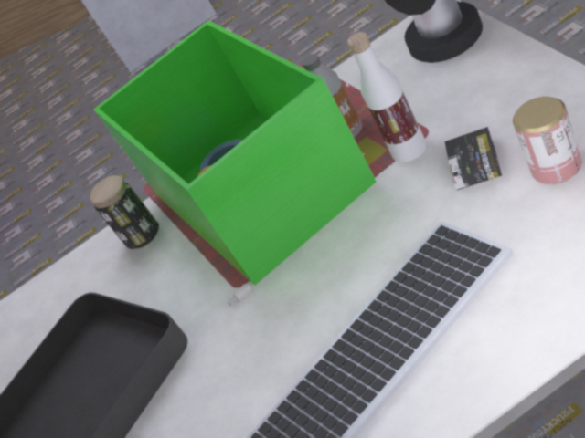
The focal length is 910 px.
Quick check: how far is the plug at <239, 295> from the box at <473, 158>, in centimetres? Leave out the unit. 41
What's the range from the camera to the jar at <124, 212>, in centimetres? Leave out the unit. 158
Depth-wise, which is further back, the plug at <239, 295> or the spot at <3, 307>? spot at <3, 307>
